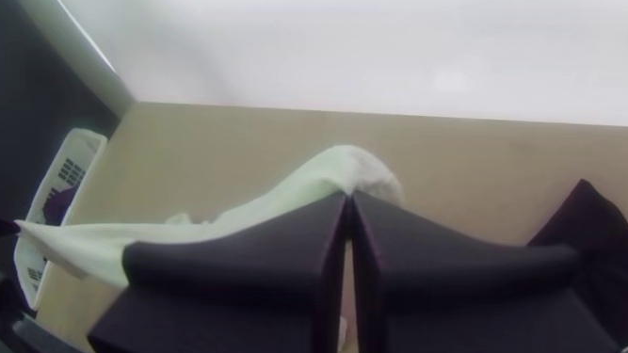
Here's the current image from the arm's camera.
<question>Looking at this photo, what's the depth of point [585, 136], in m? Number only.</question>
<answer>0.308</answer>
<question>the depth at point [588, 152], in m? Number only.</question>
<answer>0.298</answer>
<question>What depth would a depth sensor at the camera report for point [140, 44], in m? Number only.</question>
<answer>0.774</answer>
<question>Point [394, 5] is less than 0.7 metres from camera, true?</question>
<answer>Yes</answer>
